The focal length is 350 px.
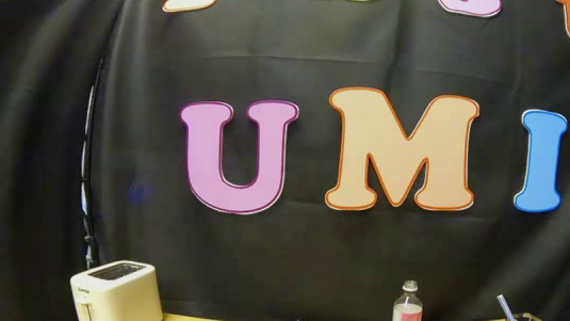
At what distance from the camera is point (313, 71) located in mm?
758

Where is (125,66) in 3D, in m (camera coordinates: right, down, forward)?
(-0.496, -0.324, 0.914)

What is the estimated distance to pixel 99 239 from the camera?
881 mm

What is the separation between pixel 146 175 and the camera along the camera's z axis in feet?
2.82

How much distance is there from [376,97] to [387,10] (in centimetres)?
26.3

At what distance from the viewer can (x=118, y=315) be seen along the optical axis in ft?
1.93

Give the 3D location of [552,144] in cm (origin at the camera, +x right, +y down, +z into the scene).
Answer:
(62.9, -6.9, 63.6)

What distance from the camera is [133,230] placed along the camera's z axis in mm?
858

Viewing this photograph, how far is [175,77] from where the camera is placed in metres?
0.86

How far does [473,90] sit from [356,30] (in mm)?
315

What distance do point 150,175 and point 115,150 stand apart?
0.511 ft

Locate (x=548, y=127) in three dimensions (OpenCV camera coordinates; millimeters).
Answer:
(618, -117, 641)

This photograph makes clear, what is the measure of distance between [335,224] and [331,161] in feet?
0.52

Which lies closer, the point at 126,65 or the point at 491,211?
the point at 491,211

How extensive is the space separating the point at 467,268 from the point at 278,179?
19.73 inches

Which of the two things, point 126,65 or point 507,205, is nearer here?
point 507,205

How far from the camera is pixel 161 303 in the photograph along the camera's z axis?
822 mm

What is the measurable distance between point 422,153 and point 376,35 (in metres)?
0.33

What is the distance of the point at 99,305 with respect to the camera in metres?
0.55

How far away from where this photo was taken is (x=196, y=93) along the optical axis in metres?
0.84

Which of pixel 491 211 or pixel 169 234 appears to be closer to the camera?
pixel 491 211
